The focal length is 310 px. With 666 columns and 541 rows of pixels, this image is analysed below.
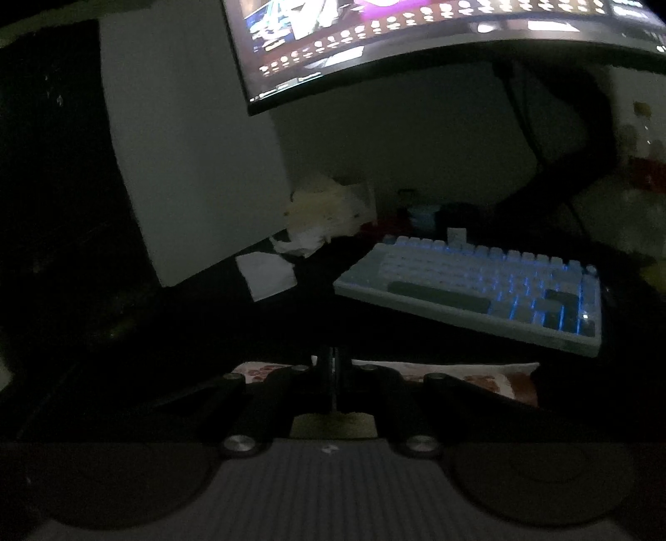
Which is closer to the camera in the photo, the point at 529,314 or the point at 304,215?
the point at 529,314

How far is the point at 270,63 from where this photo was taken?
320 mm

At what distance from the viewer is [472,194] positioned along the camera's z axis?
19.59 inches

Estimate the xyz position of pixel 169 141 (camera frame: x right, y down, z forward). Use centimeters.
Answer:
(-65.3, -55.9, 103.1)

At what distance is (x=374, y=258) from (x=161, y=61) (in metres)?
1.23

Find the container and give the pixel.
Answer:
(478, 376)

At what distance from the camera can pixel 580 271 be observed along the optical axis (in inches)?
10.46

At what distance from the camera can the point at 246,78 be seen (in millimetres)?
355

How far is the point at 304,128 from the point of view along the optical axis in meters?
0.69

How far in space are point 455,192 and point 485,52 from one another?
13.66 inches

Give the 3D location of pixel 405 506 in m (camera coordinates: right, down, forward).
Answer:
(0.012, 0.037, 0.040)

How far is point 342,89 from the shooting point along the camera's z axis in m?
0.56

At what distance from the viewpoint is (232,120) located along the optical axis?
0.85 m

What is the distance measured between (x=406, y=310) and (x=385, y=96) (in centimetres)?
42.7

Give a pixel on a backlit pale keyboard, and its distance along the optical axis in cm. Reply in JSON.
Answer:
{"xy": [478, 286], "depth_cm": 30.1}

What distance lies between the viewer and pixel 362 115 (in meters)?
0.57

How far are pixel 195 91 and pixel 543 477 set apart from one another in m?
1.25

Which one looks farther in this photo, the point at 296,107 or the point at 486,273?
the point at 296,107

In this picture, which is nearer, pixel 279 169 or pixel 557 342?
pixel 557 342
